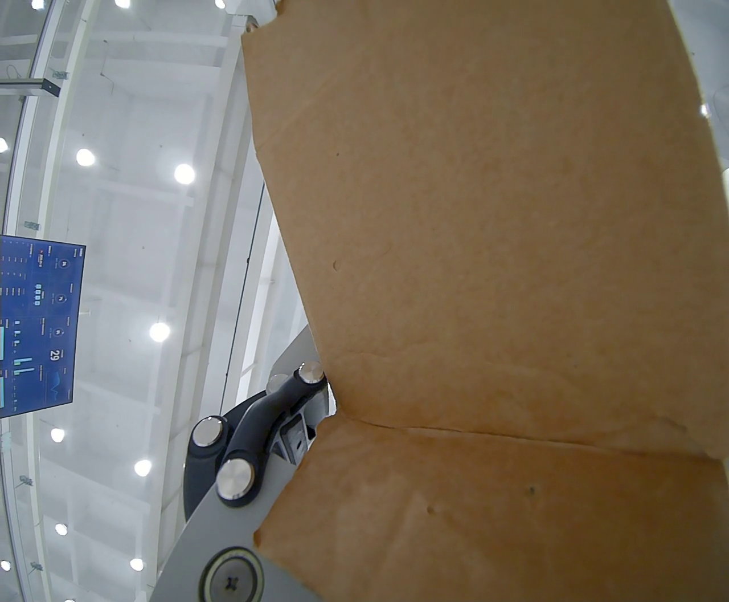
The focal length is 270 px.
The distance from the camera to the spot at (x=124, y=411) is 5.00m.
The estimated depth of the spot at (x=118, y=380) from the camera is 4.83m.
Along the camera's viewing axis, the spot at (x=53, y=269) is 2.42m out.
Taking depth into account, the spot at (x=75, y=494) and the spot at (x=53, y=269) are 5.27m apart.
